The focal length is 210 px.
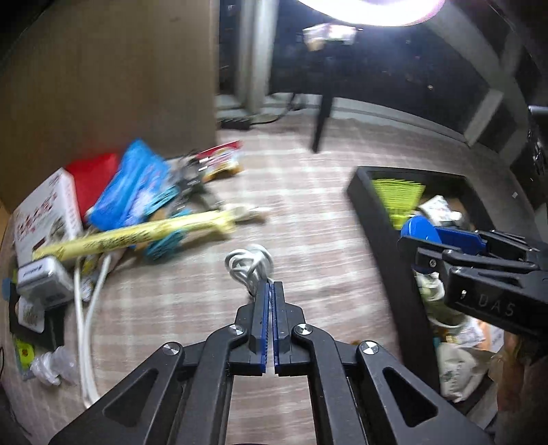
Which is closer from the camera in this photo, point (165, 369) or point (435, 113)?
point (165, 369)

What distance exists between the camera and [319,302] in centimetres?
19.5

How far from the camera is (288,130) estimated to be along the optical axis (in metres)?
0.333

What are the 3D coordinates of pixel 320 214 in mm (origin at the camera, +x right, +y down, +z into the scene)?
(56, -21, 249)

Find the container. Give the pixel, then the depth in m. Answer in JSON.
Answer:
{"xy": [377, 219], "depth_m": 0.219}

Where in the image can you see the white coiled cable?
(250,265)

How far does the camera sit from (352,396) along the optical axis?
0.044m

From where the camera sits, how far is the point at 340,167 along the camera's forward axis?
0.299 meters

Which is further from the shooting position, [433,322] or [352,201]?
[352,201]

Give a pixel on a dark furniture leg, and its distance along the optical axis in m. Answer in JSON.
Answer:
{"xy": [322, 120], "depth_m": 0.285}

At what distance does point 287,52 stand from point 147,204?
35.5 centimetres

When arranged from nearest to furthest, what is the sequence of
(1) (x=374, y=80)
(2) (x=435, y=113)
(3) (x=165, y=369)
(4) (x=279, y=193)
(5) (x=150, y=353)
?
(3) (x=165, y=369) → (5) (x=150, y=353) → (4) (x=279, y=193) → (1) (x=374, y=80) → (2) (x=435, y=113)

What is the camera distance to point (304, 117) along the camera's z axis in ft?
1.191

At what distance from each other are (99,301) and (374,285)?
1.004 feet

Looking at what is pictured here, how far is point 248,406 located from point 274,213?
0.206m

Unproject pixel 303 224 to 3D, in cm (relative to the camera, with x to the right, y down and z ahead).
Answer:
(3.4, -0.7, 23.9)

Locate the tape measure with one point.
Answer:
(420, 229)

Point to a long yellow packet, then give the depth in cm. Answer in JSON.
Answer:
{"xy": [137, 236], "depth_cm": 17.0}

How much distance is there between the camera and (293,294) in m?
0.197

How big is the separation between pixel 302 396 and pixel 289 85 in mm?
496

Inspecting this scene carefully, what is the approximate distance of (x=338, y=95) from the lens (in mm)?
399

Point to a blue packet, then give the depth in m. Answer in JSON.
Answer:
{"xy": [137, 192], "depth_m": 0.204}

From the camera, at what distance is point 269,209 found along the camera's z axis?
24.4 cm
